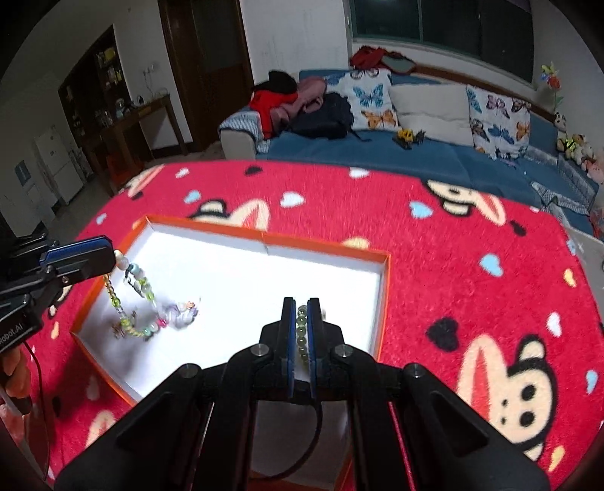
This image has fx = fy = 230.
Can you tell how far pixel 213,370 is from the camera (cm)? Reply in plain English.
6.9 centimeters, roughly.
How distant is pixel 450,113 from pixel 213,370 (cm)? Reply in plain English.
Close to 171.3 centimeters.
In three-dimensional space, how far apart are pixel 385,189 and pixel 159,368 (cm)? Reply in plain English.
Straight line: 33.0 centimeters.
